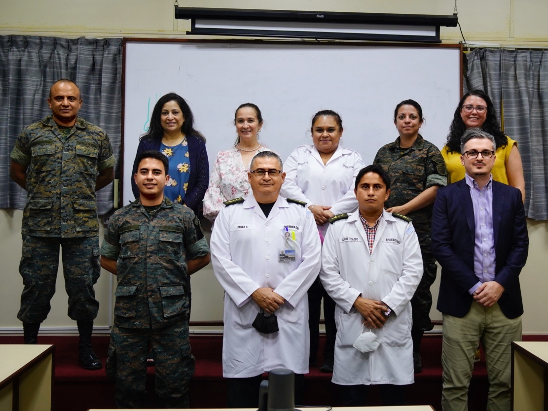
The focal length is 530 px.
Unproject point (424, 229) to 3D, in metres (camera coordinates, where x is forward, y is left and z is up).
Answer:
(3.20, -0.91, -0.14)

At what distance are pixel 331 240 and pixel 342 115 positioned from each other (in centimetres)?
168

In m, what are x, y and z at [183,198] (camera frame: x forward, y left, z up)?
(3.37, 0.57, 0.04)

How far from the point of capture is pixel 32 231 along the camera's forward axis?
301cm

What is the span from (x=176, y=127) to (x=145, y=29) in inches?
50.7

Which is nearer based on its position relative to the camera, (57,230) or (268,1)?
(57,230)

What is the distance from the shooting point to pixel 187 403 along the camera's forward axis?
2.69 metres

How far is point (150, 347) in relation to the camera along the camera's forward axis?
3.33 metres

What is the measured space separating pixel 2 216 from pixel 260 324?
8.79 feet

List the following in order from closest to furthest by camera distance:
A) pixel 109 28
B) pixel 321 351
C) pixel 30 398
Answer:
pixel 30 398
pixel 321 351
pixel 109 28

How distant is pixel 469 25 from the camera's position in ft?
14.4

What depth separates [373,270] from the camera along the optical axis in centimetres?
266

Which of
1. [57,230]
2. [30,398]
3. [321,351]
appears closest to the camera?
[30,398]

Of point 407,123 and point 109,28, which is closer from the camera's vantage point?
point 407,123

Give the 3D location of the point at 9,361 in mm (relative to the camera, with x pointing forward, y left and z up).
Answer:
(2234, 1115, -659)

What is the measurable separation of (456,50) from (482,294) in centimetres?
232

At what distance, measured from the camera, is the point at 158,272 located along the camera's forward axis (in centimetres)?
264

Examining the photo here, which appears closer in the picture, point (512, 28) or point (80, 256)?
point (80, 256)

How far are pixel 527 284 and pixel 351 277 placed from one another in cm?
239

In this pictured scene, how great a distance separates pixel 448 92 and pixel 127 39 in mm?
2527

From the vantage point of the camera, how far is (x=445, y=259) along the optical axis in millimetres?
2676

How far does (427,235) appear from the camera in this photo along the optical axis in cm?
319

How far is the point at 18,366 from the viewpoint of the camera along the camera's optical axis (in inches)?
85.6
